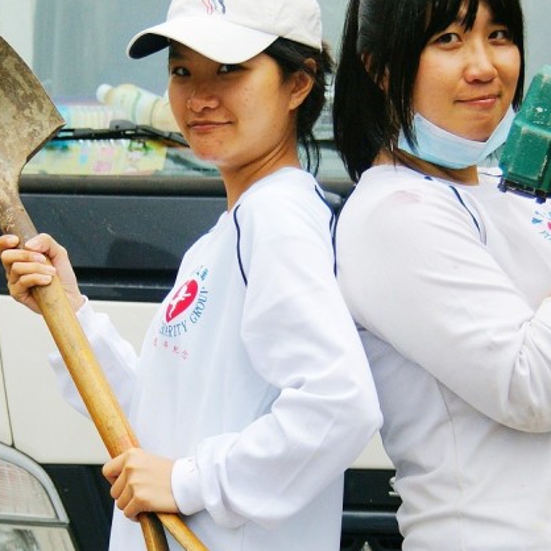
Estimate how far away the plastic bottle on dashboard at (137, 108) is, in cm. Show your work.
Edges: (96, 97), (171, 112)
Real size ≈ 15.0 cm
Size in pixels = √((171 − 96)² + (112 − 97)²) = 76 px
Focal length ≈ 1530 px
Depth = focal length × real size / size in pixels = 1530 × 15.0 / 76 = 302.0 cm
